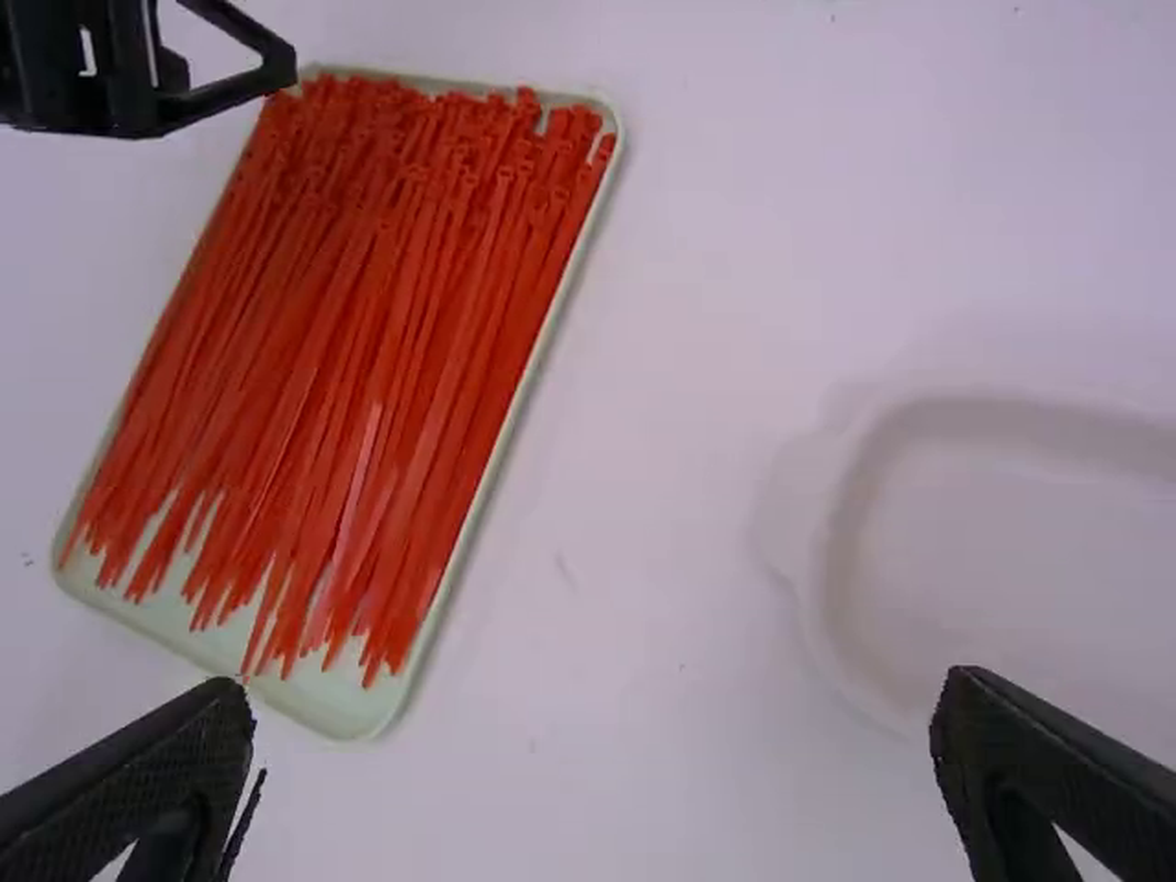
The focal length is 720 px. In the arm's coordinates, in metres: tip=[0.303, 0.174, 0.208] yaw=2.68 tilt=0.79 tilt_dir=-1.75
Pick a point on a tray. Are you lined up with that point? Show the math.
Tray: pixel (350, 717)
Going straight down, the gripper lands at: (750, 682)
Error right in the picture ≈ -0.200 m
Error up in the picture ≈ -0.016 m
Picture right, in the arm's axes = (cos(yaw), sin(yaw)) = (cos(2.68), sin(2.68)) = (-0.895, 0.445)
Picture up, in the arm's axes = (-sin(yaw), cos(yaw)) = (-0.445, -0.895)
Move = error right × picture right + error up × picture up = -0.200 × (-0.895, 0.445) + (-0.016) × (-0.445, -0.895) = (0.186, -0.075) m
New position = tip + move = (0.303, 0.174) + (0.186, -0.075) = (0.489, 0.099) m
Length of the move = √(0.186² + (-0.075)²) = 0.201 m
Lined up (within 0.02 m)? 0.201 ≥ 0.02, so no
